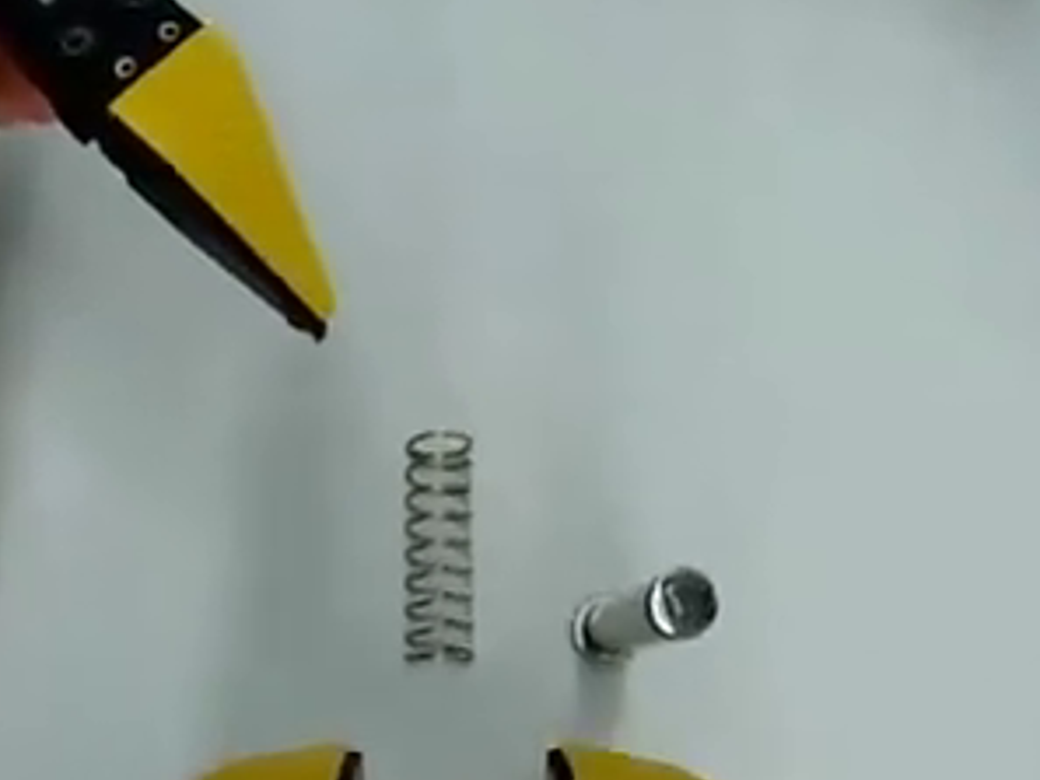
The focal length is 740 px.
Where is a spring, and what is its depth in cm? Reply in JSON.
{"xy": [435, 547], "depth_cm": 17.1}
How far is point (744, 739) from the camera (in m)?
0.154
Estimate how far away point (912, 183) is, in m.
0.213
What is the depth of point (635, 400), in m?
0.185
